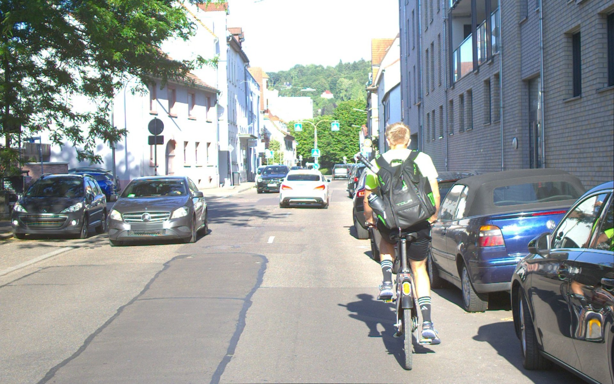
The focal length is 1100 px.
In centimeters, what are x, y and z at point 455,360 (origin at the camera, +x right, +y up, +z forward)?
(120, -137, 877)

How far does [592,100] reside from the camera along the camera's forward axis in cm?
1897

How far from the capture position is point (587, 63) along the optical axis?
67.1 ft

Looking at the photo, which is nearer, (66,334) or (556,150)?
(66,334)

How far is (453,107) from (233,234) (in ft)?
59.2

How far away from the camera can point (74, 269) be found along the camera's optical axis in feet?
57.9

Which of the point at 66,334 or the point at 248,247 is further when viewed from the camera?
the point at 248,247

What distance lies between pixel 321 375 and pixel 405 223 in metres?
1.33

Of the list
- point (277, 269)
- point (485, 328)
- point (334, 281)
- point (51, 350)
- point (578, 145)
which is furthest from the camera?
point (578, 145)

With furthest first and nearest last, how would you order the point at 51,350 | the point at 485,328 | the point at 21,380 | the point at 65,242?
1. the point at 65,242
2. the point at 485,328
3. the point at 51,350
4. the point at 21,380

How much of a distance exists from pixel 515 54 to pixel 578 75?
697cm

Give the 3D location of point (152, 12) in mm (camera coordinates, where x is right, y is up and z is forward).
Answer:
(-2983, 3411, 21464)

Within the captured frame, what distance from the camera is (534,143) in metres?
25.7

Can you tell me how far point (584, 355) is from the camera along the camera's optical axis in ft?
26.0

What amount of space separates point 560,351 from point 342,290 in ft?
19.0

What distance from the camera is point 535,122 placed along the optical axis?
25.6 metres

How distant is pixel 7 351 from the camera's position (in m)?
9.64

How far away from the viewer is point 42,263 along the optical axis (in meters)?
19.3

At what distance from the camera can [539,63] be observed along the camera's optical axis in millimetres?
24503

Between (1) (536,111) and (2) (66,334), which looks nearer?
(2) (66,334)

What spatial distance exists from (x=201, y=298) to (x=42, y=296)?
2.52m

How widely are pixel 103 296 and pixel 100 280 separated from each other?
210 cm

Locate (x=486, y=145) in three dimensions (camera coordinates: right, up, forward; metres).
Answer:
(5.48, 1.28, 33.11)
